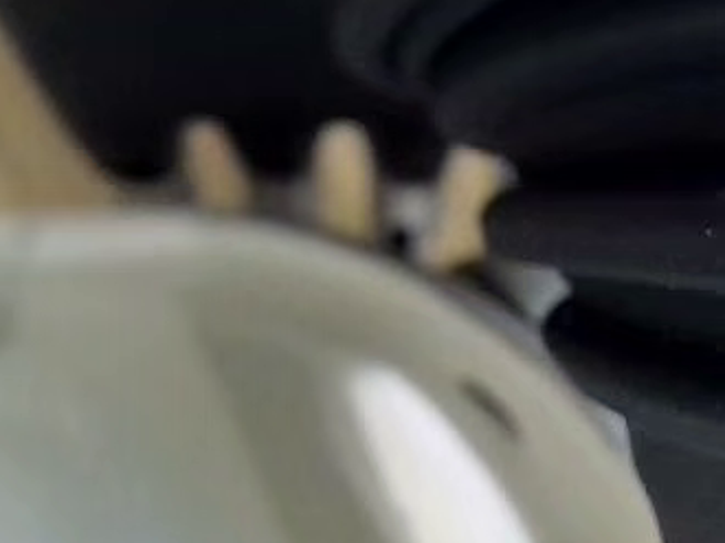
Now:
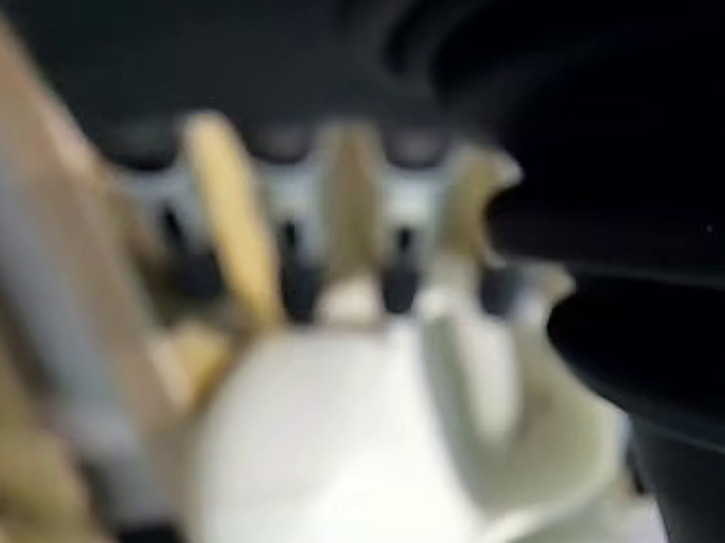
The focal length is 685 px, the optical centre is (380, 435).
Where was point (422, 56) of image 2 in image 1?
on the gripper
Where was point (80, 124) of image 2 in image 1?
on the gripper
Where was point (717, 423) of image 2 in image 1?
on the gripper
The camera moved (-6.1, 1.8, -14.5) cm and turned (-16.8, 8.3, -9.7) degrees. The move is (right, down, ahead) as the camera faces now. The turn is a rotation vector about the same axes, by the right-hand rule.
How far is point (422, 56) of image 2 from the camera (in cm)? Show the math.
In image 1: it moves with the camera, so can't triangulate
Depth by eye: about 7.2 cm
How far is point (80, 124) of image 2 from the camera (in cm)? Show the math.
In image 1: it moves with the camera, so can't triangulate
Depth by eye: about 9.7 cm
